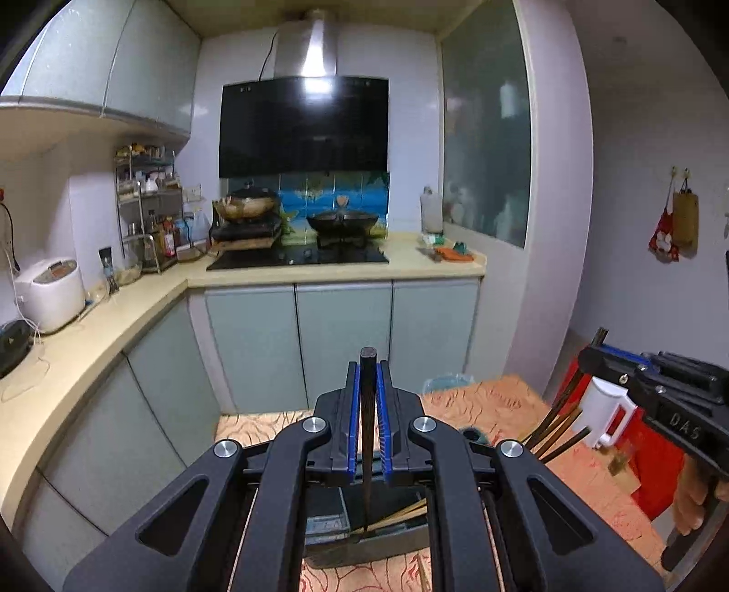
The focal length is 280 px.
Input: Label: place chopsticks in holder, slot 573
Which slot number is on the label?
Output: 573
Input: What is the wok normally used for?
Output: frying or stir-frying food
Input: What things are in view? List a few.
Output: cabinets, stove, pans, range hood, rice cooker, chopsticks, spice rack
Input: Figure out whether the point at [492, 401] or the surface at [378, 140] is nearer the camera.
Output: the point at [492, 401]
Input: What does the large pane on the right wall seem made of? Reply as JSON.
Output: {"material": "glass"}
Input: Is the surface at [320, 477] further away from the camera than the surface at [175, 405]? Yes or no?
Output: no
